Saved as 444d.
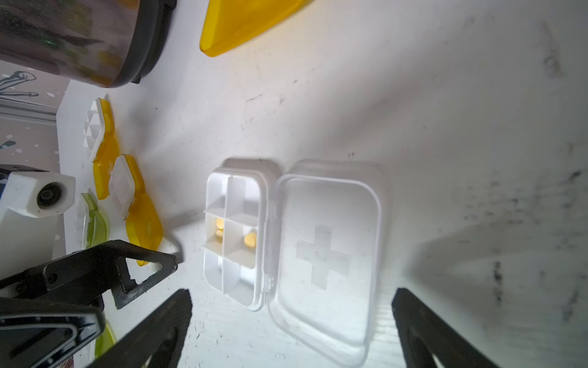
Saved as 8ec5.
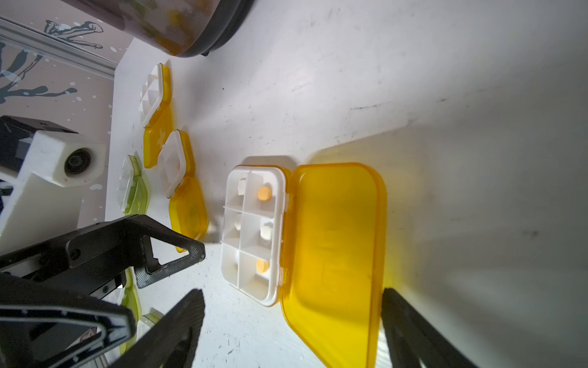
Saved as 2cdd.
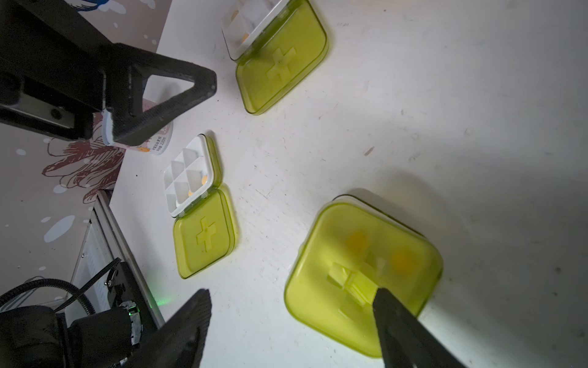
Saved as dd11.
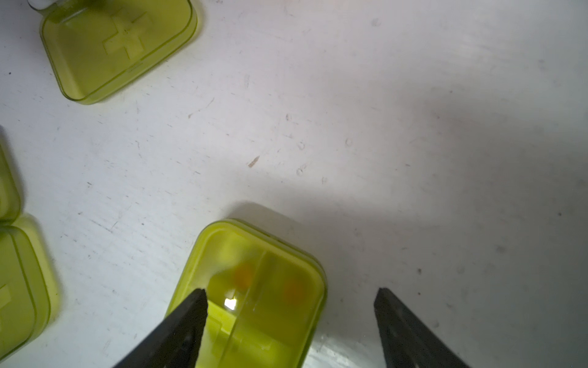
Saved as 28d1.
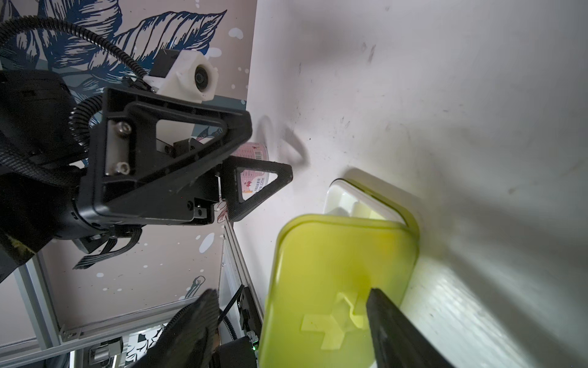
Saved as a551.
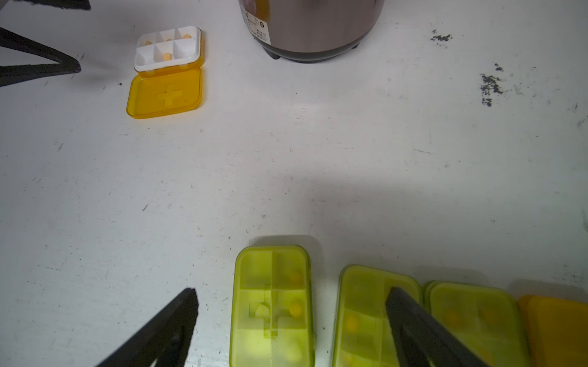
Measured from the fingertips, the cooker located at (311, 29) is twenty-four centimetres away.
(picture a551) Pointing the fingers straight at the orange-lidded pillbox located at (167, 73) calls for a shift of eighteen centimetres left and nine centimetres up.
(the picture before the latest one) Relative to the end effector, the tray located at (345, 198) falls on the right.
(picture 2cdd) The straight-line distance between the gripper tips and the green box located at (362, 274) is five centimetres.
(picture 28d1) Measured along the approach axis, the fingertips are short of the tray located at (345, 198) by seven centimetres.
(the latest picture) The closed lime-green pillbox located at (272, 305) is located ten centimetres from the end effector's fingertips.
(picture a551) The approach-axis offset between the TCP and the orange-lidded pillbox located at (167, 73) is twenty-six centimetres.
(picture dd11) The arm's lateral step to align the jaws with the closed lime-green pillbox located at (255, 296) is two centimetres left.
